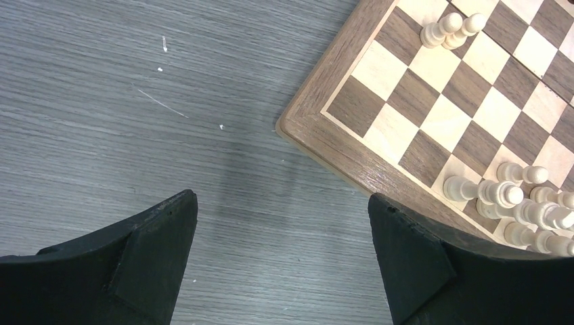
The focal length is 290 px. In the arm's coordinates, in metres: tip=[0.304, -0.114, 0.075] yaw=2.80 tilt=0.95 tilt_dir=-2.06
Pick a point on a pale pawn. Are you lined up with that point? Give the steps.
Pale pawn: at (435, 30)
Where the gripper would land if lowered straight down: (266, 194)
Offset right in the image ≈ 0.106 m
Offset up in the image ≈ 0.108 m
Image right, in the arm's axes = (cos(yaw), sin(yaw)) = (cos(2.80), sin(2.80)) = (-0.942, 0.335)
Image up, in the arm's axes = (-sin(yaw), cos(yaw)) = (-0.335, -0.942)
Move = offset right × image right + offset up × image up = 0.106 × (-0.942, 0.335) + 0.108 × (-0.335, -0.942) = (-0.136, -0.066) m
New position = tip + move = (0.304, -0.114) + (-0.136, -0.066) = (0.168, -0.180) m
Length of the move = √((-0.136)² + (-0.066)²) = 0.151 m
Lined up (within 0.02 m)? 0.151 ≥ 0.02, so no
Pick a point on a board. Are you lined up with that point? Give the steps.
Board: at (409, 114)
Where the gripper would land if lowered straight down: (266, 194)
Offset right in the image ≈ 0.095 m
Offset up in the image ≈ 0.055 m
Image right, in the arm's axes = (cos(yaw), sin(yaw)) = (cos(2.80), sin(2.80)) = (-0.942, 0.335)
Image up, in the arm's axes = (-sin(yaw), cos(yaw)) = (-0.335, -0.942)
Move = offset right × image right + offset up × image up = 0.095 × (-0.942, 0.335) + 0.055 × (-0.335, -0.942) = (-0.108, -0.020) m
New position = tip + move = (0.304, -0.114) + (-0.108, -0.020) = (0.196, -0.134) m
Length of the move = √((-0.108)² + (-0.020)²) = 0.110 m
Lined up (within 0.02 m)? 0.110 ≥ 0.02, so no
